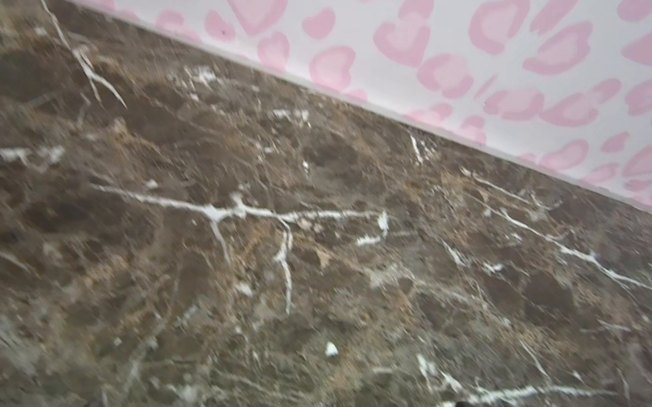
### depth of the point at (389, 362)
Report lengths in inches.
Its depth is about 11.5 inches.

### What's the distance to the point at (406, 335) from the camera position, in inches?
It's 12.4 inches away.

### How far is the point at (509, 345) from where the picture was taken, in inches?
14.1 inches.

